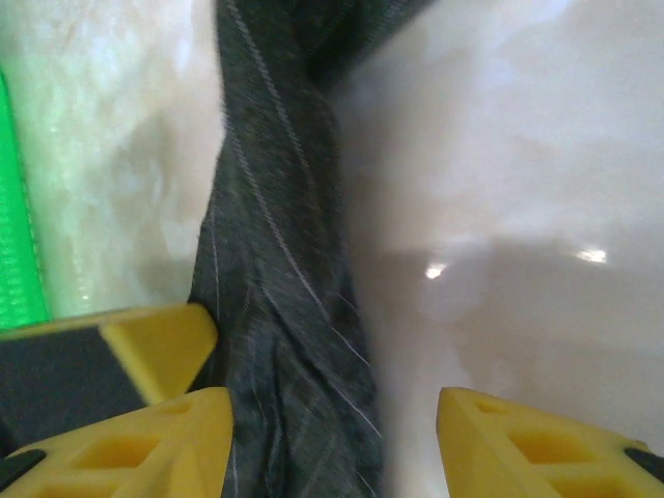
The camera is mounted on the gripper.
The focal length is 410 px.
Distance from camera to the point at (530, 234): does it exceed 1.6 inches?
a. Yes
b. No
Answer: a. Yes
Looking at this photo, what's the depth of the point at (355, 109)?
a. 4.5 inches
b. 6.7 inches
Answer: a. 4.5 inches
the camera and the point at (353, 132) less than 8 inches apart?
a. No
b. Yes
Answer: b. Yes
The point at (660, 192) and the point at (24, 82): which one is nearer to the camera?
a. the point at (24, 82)
b. the point at (660, 192)
Answer: b. the point at (660, 192)
Tell me the distance from the viewpoint to the point at (617, 384).
a. 3.3 inches
b. 7.0 inches
Answer: a. 3.3 inches
At what distance from the camera does the point at (93, 149) appear?
a. 8.8 inches
b. 17.2 inches
Answer: a. 8.8 inches
